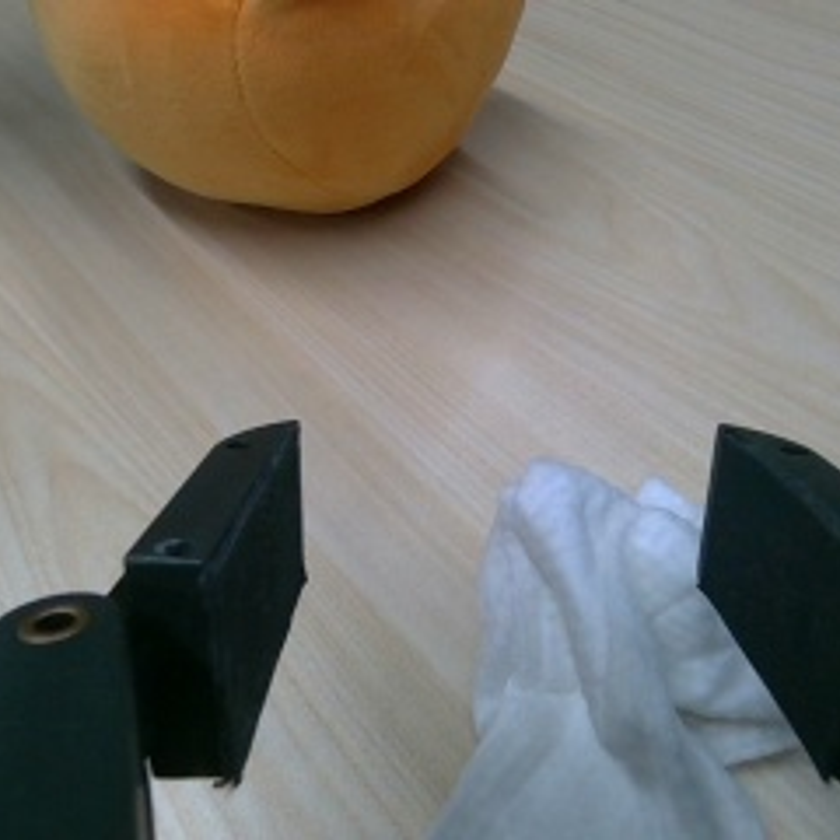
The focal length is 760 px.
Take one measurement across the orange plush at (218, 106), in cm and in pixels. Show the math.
Actual size ≈ 11.2 cm
Opposite edges: (78, 106), (477, 106)
Size in the image = 477 - 78 = 399 px
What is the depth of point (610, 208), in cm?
24.4
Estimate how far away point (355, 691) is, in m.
0.150
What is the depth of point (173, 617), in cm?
6.8
